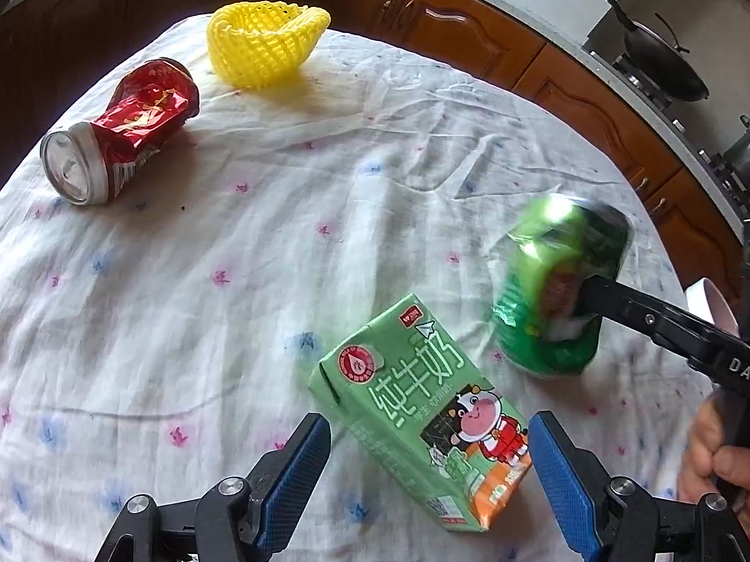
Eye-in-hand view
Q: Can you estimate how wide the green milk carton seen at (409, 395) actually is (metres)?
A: 0.051
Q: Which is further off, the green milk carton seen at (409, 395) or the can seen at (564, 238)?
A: can
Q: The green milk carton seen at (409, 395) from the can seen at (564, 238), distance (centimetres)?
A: 9.6
